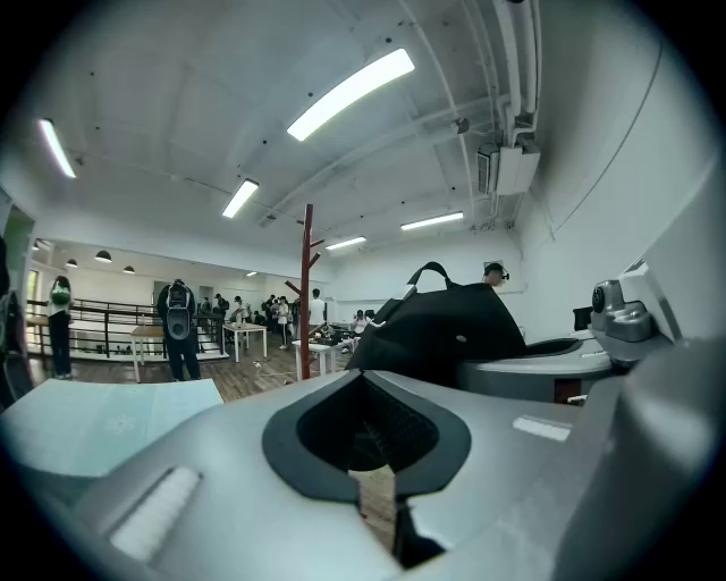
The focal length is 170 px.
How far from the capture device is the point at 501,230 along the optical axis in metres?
3.43

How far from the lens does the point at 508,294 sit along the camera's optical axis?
10.911 feet

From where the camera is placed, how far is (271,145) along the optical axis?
196.0 cm

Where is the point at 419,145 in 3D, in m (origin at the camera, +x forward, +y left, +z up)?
(1.890, -0.779, 1.948)

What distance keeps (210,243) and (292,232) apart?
2246 mm

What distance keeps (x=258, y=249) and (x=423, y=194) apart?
13.923ft

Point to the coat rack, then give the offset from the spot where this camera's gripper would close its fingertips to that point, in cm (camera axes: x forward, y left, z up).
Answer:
[304,291], offset (56.5, 24.2, 3.9)

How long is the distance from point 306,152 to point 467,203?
3.15m

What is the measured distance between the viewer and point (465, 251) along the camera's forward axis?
3.91m

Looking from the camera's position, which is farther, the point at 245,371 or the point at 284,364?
the point at 284,364

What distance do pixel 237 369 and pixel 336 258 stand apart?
463.0 centimetres

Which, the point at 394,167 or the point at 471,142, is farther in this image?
the point at 394,167

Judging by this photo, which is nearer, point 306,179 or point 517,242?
point 306,179

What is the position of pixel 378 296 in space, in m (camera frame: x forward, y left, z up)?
(5.198, -0.489, -0.279)

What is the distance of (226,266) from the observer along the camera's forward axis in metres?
3.45

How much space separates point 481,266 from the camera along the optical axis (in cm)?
368.9

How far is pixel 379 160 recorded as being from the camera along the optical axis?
7.417ft

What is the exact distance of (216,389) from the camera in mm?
767

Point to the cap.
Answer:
(494, 268)
